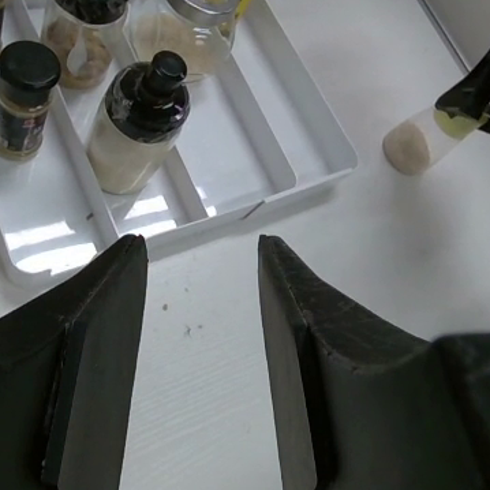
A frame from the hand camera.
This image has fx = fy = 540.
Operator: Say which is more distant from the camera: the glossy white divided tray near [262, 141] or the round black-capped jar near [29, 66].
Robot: It would be the glossy white divided tray.
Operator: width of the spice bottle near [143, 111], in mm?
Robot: About 58 millimetres.
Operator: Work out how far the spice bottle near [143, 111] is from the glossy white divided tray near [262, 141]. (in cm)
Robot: Best guess: 18.9 centimetres.
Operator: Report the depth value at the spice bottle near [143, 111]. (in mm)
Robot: Estimated at 368 millimetres.
